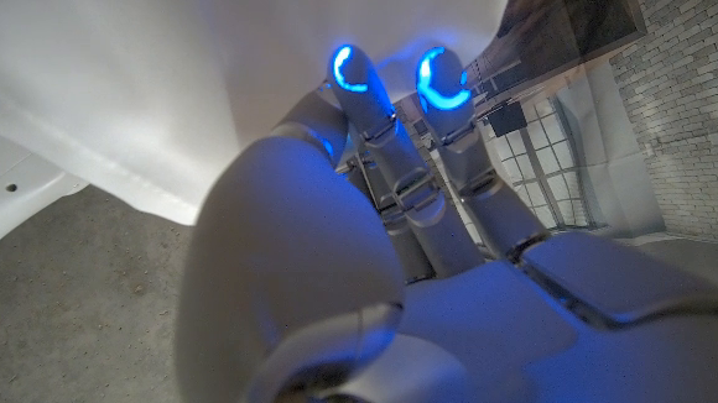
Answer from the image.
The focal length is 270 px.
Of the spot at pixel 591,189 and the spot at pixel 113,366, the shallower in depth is the spot at pixel 591,189.
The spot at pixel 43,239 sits 64.8 cm from the camera.
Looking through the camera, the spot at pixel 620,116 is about 48.8 cm away.
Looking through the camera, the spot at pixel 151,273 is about 72.1 cm away.
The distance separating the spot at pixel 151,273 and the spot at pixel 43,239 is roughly 24.6 cm.
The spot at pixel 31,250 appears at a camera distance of 63.8 cm.
